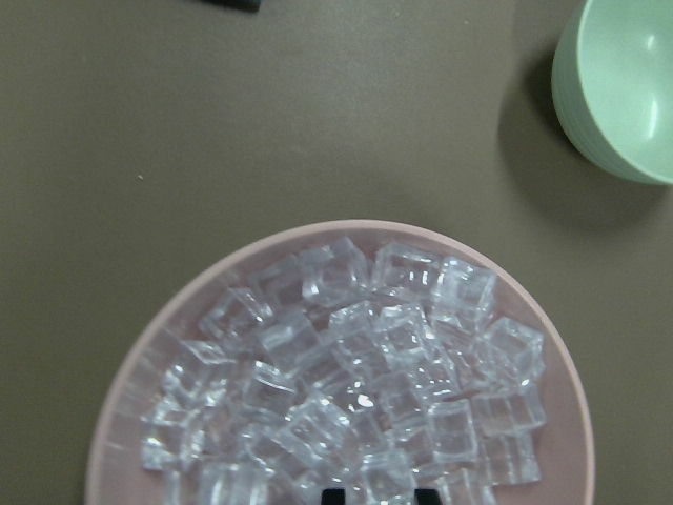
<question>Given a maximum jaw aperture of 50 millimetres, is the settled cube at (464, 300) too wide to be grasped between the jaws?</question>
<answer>no</answer>
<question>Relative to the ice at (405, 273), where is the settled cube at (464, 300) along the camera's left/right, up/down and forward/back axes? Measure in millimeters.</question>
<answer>right 23, down 11, back 9</answer>
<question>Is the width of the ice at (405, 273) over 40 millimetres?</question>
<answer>no</answer>
